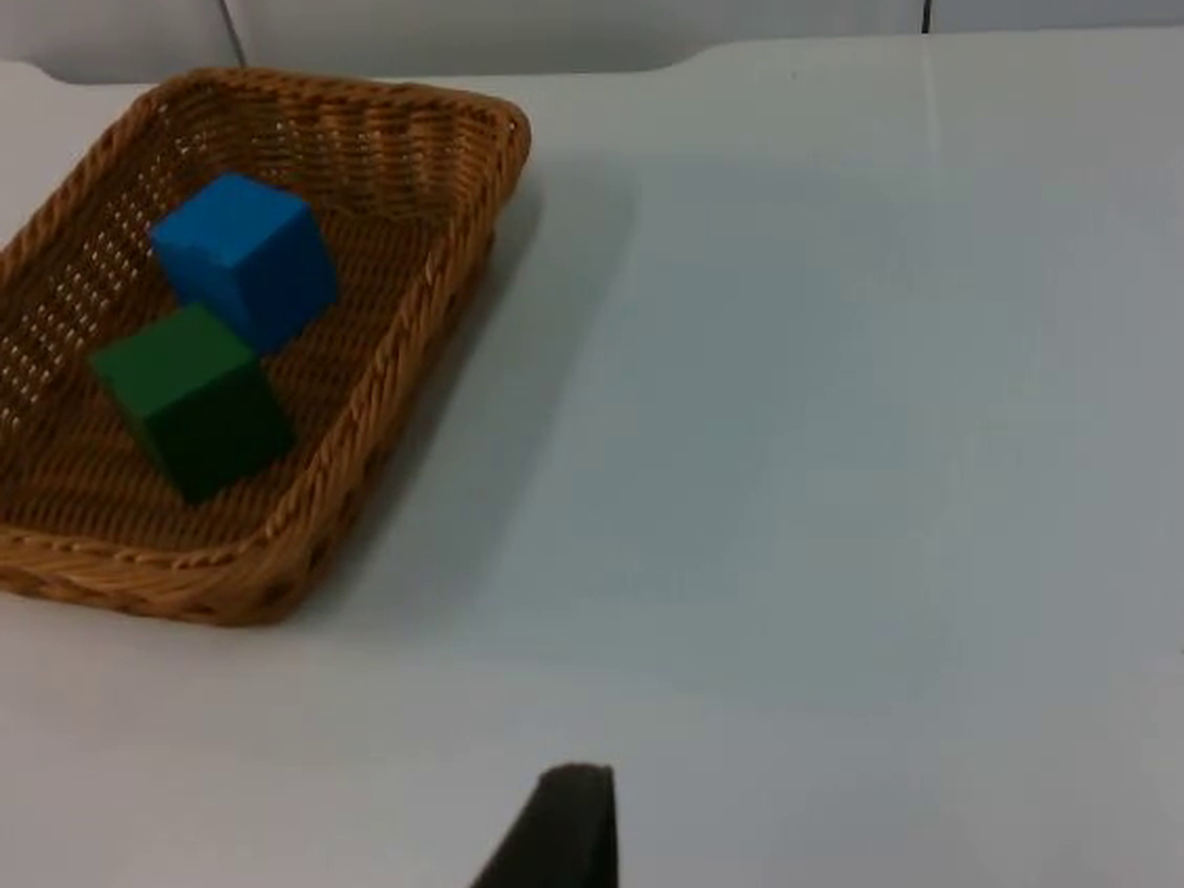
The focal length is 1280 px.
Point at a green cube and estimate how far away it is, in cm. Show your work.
Location: (194, 395)
Edges: (154, 324), (238, 479)
Apparent span = √((238 - 154)² + (479 - 324)²) = 176 px
Physical span ≈ 6.8 cm
Distance = focal length × physical span / apparent span = 1280 × 6.8 / 176 = 49.5 cm
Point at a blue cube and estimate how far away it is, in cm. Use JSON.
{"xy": [240, 250], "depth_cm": 53.6}
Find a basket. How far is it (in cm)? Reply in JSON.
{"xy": [408, 171], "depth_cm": 61.8}
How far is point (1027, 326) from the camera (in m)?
0.568
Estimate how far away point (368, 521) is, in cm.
51.9
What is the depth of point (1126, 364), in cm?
54.8
